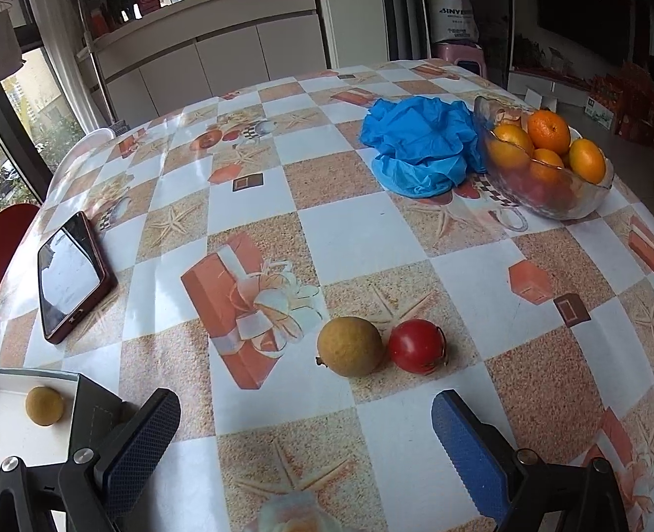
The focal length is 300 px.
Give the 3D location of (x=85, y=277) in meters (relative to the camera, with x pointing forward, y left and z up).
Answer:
(0.182, 0.186, -0.003)

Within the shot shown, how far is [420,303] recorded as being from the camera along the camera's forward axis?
0.492ft

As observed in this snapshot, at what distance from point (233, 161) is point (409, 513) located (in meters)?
0.290

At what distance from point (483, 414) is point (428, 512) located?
4.8cm

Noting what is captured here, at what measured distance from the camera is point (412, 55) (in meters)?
1.199

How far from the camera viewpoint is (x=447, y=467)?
97mm

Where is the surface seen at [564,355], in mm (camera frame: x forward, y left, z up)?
(120, -127, -41)

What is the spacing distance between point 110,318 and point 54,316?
6.4 centimetres

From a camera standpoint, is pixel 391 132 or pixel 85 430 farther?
pixel 391 132

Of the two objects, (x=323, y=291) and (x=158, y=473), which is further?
(x=323, y=291)

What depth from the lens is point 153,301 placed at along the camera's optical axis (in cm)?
16.8

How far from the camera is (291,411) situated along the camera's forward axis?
0.120 m

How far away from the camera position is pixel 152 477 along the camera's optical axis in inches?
3.93

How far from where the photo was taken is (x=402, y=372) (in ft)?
0.419

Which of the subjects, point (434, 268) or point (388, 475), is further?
point (434, 268)

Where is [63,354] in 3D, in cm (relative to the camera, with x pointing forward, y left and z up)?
(14.9, 18.7, -5.7)

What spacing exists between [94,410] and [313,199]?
18.8 cm

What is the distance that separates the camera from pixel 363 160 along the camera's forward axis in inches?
9.49

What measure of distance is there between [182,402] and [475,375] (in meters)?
0.141

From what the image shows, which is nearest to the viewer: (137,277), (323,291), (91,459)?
(91,459)

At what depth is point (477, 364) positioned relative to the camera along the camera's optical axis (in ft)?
0.410

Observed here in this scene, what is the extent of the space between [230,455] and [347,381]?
62mm

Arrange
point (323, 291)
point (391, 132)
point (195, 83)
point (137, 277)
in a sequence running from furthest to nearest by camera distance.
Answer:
point (195, 83) → point (391, 132) → point (137, 277) → point (323, 291)
